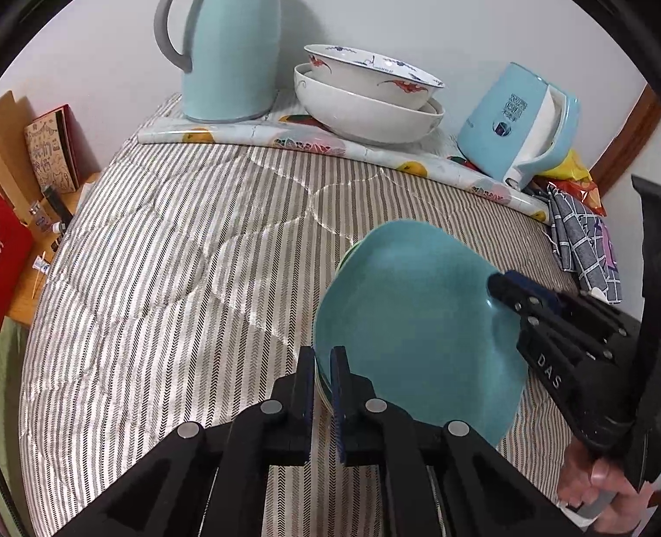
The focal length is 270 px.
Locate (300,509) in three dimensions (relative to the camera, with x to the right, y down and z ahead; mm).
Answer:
(-17, 147, 113)

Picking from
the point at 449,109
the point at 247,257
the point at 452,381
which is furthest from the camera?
the point at 449,109

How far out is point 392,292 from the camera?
16.6 cm

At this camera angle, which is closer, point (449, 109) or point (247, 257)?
point (247, 257)

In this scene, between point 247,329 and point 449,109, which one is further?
point 449,109

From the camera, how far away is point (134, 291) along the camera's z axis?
0.526 ft

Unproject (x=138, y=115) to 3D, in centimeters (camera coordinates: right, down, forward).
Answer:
(-35.7, -30.1, 34.7)

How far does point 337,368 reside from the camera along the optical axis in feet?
0.321

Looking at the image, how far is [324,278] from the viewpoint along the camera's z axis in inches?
7.94

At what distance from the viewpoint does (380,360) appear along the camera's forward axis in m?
0.142

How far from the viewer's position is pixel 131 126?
36.3cm

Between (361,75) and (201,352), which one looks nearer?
(201,352)

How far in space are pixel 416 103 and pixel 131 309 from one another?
1.107 ft

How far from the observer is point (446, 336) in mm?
154

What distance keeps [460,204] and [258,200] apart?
234mm

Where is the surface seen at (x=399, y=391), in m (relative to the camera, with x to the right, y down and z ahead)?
(0.040, 0.069, 0.137)

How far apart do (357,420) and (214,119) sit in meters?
0.339

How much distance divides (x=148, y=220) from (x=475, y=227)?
341 mm

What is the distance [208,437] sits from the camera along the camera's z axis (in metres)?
0.061

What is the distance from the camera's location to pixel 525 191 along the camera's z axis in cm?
36.8

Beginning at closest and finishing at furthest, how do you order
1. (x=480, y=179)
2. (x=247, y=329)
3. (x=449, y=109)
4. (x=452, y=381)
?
(x=452, y=381) < (x=247, y=329) < (x=480, y=179) < (x=449, y=109)

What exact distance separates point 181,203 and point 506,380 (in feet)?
0.950

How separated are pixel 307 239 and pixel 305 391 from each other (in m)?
0.148
